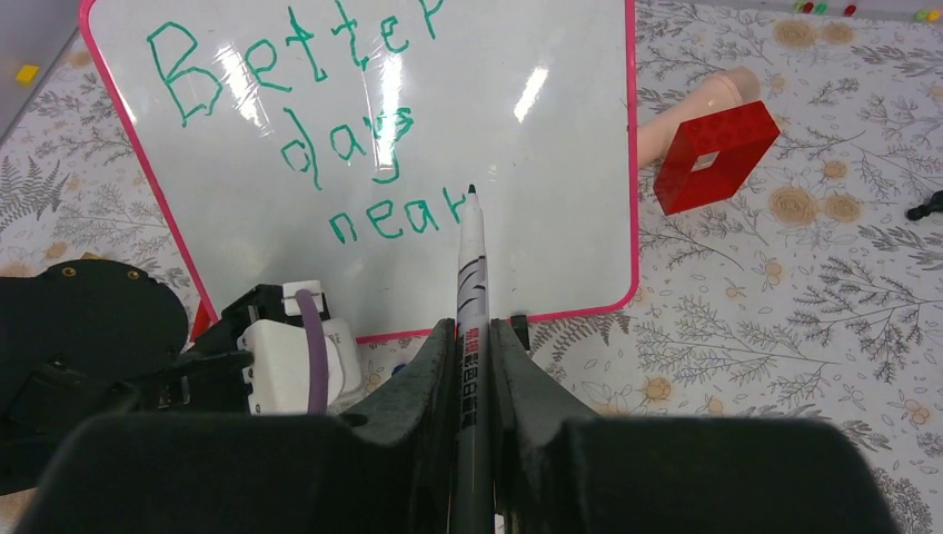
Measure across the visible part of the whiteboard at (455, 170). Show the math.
Actual span ≈ 34.9 cm
Opposite edges: (145, 170), (633, 170)
Apparent span = 633 − 145 = 488 px
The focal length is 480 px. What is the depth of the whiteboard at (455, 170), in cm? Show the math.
Distance = focal length × actual span ÷ apparent span = 480 × 34.9 ÷ 488 = 34.3 cm
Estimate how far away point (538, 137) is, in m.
0.328
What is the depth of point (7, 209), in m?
0.529
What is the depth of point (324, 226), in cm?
36.1
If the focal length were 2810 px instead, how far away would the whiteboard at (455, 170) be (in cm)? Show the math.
Distance = focal length × actual span ÷ apparent span = 2810 × 34.9 ÷ 488 = 201.0 cm
